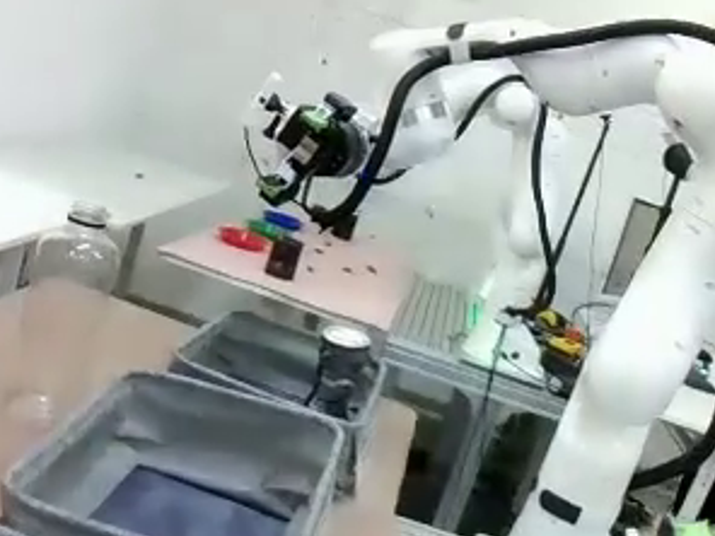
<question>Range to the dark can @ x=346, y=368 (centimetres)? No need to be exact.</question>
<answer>About 101 cm from the camera.</answer>
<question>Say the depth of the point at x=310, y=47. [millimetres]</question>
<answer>I'd say 3615 mm.</answer>
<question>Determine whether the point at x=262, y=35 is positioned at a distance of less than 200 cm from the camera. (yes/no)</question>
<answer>no</answer>
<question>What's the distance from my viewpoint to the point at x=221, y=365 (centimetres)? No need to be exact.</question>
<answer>It's 113 cm away.</answer>
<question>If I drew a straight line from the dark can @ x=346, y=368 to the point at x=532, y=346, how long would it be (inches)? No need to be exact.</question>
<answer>~48 in</answer>
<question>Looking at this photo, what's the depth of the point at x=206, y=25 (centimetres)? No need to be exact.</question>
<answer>364 cm from the camera.</answer>
